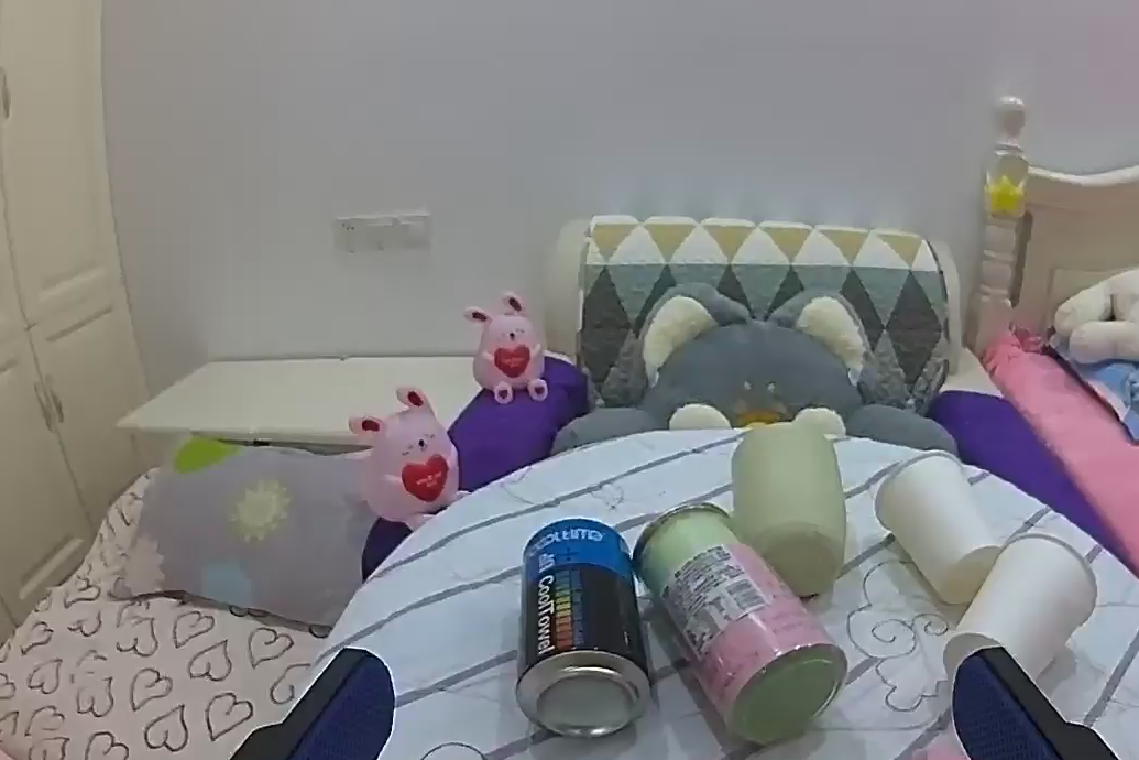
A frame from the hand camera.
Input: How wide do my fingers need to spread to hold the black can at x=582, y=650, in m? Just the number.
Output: 0.060
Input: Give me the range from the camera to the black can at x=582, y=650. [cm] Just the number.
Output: 30.0
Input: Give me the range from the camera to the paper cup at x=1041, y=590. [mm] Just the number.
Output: 326
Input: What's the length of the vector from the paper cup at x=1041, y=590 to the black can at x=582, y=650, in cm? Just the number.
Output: 24.5
